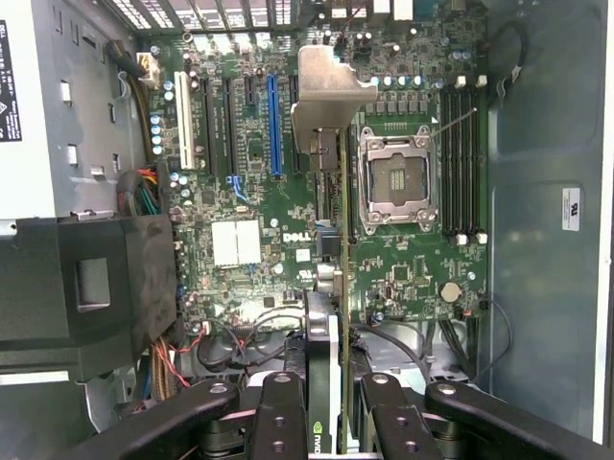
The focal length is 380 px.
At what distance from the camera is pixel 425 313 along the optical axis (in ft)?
1.255

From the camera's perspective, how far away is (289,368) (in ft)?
0.402

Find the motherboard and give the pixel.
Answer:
(403, 278)

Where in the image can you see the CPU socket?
(395, 181)

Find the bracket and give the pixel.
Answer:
(327,87)

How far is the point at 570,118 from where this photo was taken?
0.842ft

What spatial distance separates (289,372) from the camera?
0.112 meters

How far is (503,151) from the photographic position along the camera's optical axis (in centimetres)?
34.9

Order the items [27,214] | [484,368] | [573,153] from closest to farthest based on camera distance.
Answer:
[27,214]
[573,153]
[484,368]

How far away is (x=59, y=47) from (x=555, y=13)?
33.2cm

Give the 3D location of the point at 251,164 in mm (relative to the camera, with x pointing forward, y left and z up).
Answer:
(357, 51, 66)

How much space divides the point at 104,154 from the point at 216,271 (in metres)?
0.145

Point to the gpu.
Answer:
(329, 260)

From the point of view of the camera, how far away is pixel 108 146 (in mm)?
285

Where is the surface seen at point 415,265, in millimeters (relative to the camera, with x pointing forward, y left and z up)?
(376, -109, -31)

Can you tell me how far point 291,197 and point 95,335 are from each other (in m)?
0.201

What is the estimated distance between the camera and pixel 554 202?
280mm

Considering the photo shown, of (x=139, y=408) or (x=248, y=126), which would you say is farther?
(x=248, y=126)

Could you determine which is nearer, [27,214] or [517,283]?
[27,214]

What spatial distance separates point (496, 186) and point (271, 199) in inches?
8.51

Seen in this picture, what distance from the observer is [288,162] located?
35.9 centimetres
